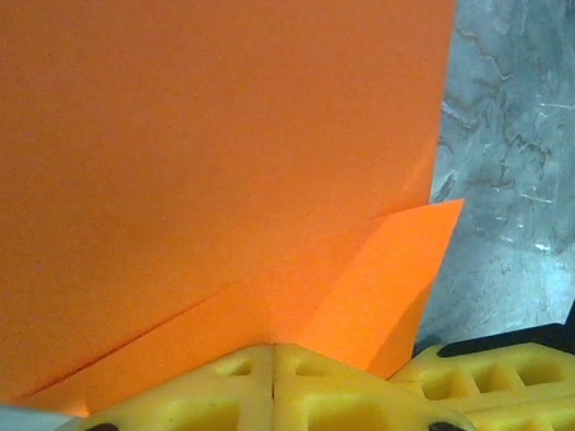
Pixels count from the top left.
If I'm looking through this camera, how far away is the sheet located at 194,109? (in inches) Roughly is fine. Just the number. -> 3
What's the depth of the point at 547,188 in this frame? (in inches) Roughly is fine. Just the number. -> 9
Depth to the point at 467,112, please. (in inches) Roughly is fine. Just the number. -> 6
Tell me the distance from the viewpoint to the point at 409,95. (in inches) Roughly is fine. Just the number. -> 4
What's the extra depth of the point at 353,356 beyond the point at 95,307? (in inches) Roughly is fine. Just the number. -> 2
